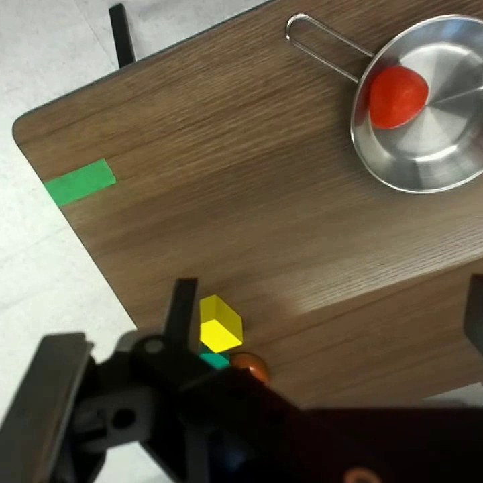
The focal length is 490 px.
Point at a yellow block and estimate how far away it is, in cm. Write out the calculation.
Location: (221, 325)
Opposite edges: (221, 299), (221, 351)
Span in the image = 351 - 299 = 52 px
Physical span ~ 5.0 cm
Distance from the camera = focal length * physical span / span in the image = 490 * 5.0 / 52 = 47.1 cm
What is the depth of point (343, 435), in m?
0.079
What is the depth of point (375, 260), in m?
0.465
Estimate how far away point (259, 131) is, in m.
0.407
